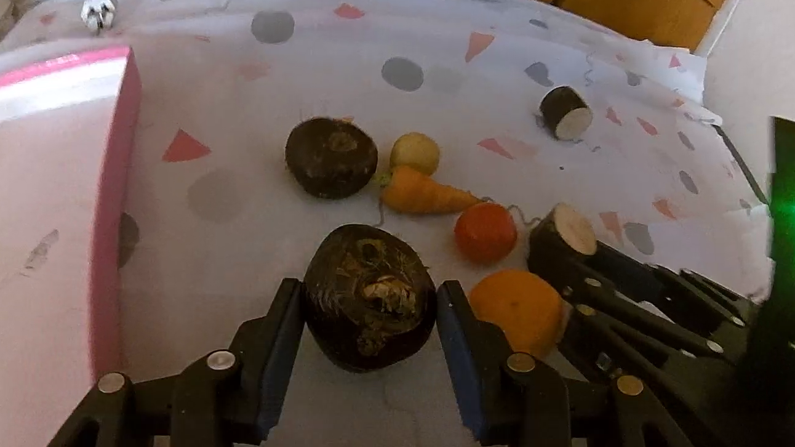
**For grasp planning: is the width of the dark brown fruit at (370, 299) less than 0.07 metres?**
Yes

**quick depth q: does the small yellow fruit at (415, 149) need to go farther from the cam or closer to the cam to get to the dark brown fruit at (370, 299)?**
Closer

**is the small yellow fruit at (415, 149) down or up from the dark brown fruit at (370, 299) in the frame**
Up

